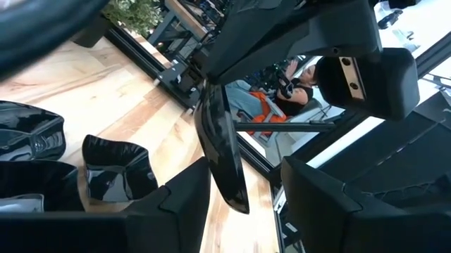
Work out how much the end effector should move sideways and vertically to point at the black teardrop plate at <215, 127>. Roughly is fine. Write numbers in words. left by two centimetres, up by two centimetres
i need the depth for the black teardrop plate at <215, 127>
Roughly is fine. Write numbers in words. ten centimetres
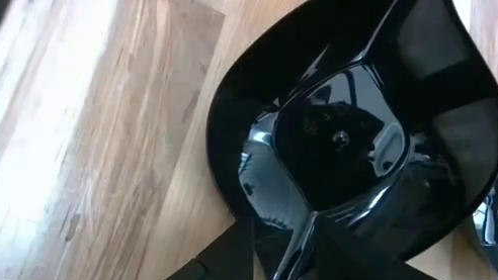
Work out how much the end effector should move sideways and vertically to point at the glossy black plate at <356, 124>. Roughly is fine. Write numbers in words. right by two centimetres, up by three centimetres
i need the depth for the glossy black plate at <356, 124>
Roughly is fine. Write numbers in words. eleven centimetres
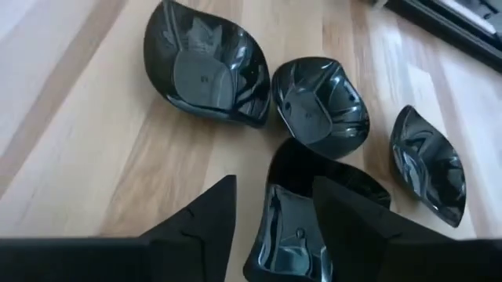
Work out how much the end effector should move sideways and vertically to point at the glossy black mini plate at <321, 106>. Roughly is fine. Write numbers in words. right by four centimetres, up by one centimetre
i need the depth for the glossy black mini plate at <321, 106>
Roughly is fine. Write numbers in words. twenty centimetres
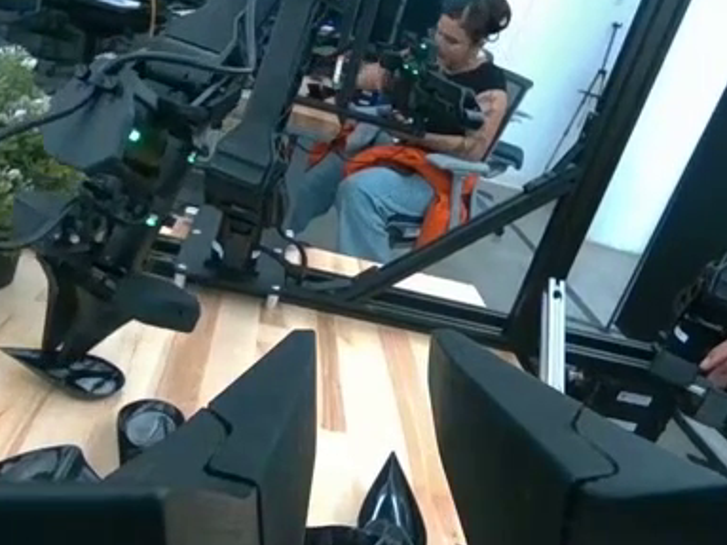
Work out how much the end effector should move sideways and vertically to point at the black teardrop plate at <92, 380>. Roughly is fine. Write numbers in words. left by twenty centimetres, down by twenty-one centimetres
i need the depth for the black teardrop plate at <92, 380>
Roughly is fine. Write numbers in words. fifty centimetres
